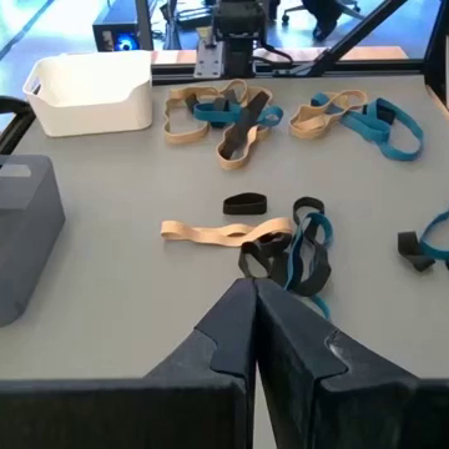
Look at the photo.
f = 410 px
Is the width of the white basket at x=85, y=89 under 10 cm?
no
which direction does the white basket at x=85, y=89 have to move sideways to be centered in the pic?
right
